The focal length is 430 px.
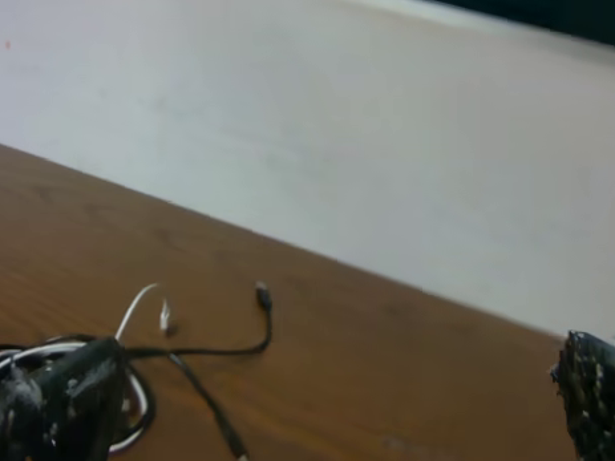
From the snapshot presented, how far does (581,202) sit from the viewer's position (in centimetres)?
53.5

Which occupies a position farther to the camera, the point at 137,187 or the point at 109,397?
the point at 137,187

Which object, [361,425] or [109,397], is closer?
[109,397]

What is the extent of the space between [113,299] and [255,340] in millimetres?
151

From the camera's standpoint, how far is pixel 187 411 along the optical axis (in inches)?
13.55

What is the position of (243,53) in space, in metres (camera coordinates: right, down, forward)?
(-0.087, -0.244, 0.598)

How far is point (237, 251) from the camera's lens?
603 millimetres

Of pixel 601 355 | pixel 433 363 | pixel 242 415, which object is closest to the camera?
pixel 601 355

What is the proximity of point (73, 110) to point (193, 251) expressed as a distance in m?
0.334

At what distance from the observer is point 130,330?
0.414 meters

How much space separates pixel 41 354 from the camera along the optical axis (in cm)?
34.5

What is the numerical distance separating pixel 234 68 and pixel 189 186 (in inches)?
7.67

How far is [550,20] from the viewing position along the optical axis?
51.3cm

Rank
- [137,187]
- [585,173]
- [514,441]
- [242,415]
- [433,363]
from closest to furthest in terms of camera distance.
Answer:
[242,415]
[514,441]
[433,363]
[585,173]
[137,187]

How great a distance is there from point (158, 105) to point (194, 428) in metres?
0.489

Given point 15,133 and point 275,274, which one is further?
point 15,133

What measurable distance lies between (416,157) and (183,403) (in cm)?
40.9

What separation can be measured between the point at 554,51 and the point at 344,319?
408mm

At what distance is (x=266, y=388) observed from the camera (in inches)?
15.10

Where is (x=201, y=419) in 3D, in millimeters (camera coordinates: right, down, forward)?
(-82, 146, 340)

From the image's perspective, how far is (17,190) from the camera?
24.35 inches

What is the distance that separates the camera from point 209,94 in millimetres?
630

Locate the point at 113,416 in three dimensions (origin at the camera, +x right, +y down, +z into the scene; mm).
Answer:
(-40, 38, 90)
